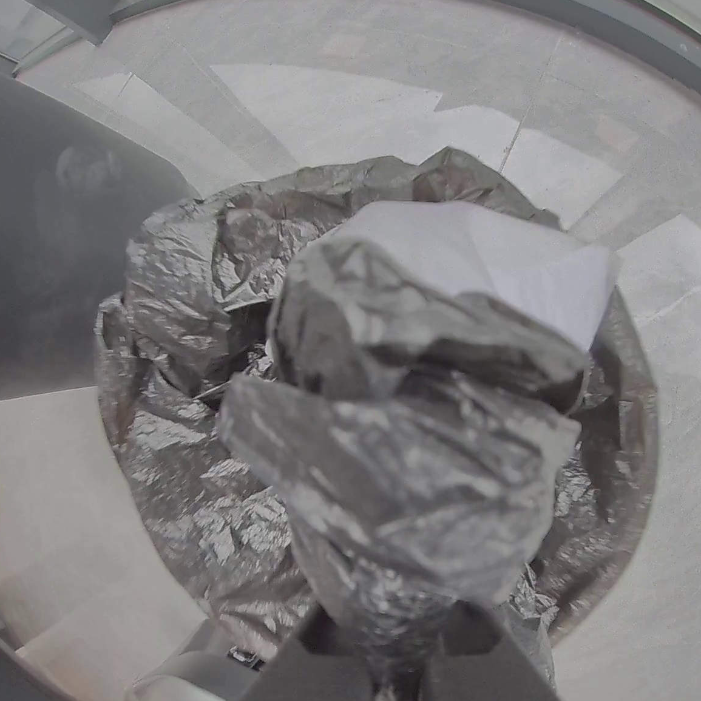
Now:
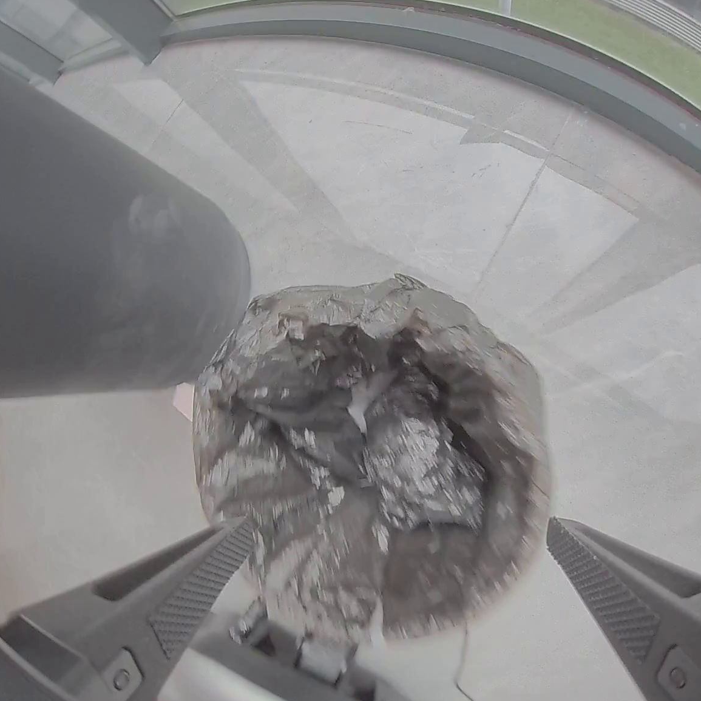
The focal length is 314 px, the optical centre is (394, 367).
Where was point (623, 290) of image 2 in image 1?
[642, 218]
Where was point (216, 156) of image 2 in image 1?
[169, 119]
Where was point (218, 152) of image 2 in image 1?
[172, 114]
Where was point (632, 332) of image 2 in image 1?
[656, 265]
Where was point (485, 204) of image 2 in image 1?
[476, 129]
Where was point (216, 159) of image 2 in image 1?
[170, 122]
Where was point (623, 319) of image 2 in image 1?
[645, 251]
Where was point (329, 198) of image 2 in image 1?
[295, 140]
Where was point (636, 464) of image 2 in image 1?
[671, 415]
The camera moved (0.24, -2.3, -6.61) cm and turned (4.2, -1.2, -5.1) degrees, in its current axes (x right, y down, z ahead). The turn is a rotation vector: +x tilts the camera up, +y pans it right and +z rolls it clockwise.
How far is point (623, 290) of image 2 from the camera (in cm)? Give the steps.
Match in image 1: (642, 218)
Lens distortion: too large to triangulate
Depth ≈ 35.9 cm
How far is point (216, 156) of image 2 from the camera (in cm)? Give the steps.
Match in image 1: (169, 119)
Lens distortion: too large to triangulate
Depth ≈ 47.6 cm
